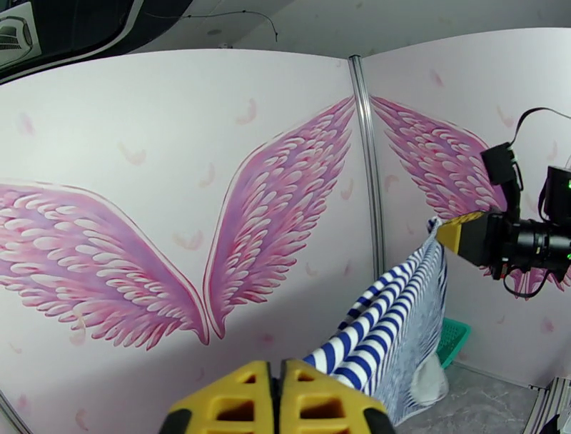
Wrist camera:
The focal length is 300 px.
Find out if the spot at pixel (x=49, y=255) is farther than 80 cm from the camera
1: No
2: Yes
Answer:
1
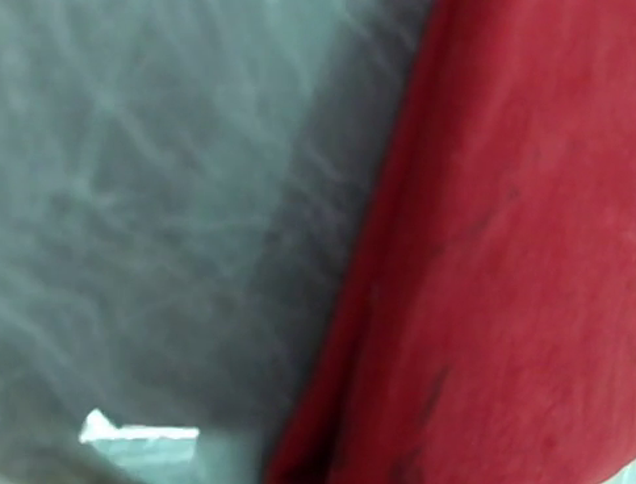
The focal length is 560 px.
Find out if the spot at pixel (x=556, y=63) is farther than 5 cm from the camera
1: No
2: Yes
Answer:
2
